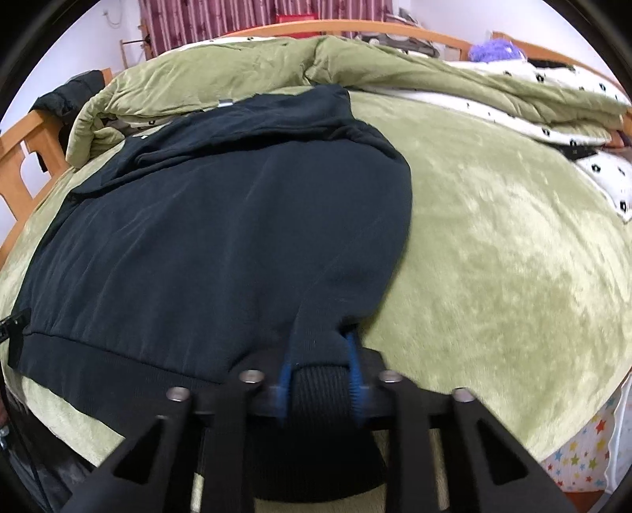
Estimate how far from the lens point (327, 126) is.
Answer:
255 millimetres
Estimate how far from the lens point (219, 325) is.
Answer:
121 millimetres
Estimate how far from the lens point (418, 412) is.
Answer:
61 millimetres
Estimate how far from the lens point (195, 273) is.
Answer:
144 millimetres
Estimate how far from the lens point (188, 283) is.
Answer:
139 millimetres
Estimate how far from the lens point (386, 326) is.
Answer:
121 millimetres
